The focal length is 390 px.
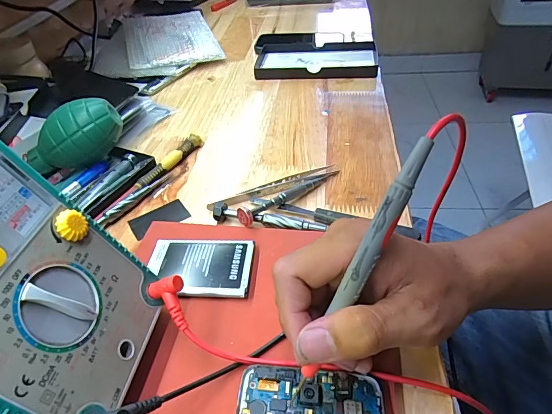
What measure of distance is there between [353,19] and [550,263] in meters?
0.877

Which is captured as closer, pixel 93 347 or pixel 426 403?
pixel 93 347

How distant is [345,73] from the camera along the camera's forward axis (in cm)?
55.6

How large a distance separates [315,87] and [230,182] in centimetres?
23.3

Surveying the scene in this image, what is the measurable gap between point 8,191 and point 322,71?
0.456 metres

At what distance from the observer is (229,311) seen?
0.262 meters

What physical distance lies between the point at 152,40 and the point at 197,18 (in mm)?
124

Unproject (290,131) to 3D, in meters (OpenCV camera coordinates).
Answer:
(0.017, -0.089, 0.451)

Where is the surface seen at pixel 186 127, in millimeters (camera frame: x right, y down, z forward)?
(-112, -100, 479)

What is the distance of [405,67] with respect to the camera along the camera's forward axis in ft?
7.623

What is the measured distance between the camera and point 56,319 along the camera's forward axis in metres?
0.187

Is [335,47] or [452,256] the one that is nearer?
[452,256]

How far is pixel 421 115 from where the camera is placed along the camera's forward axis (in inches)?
81.73

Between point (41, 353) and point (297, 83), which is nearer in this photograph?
point (41, 353)

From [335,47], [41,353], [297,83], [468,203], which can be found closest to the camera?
[41,353]

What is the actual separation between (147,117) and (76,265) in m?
0.319

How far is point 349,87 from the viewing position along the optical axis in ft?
1.792

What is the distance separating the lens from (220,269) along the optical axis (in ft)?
0.921

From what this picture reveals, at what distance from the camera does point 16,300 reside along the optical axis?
0.172m

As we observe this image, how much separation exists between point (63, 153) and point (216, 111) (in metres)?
0.204

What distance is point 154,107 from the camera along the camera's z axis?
0.490 meters

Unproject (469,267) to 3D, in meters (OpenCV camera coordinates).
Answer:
(0.112, 0.035, 0.229)

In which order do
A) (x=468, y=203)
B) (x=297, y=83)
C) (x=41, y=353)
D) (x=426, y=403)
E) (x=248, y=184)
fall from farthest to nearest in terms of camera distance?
1. (x=468, y=203)
2. (x=297, y=83)
3. (x=248, y=184)
4. (x=426, y=403)
5. (x=41, y=353)
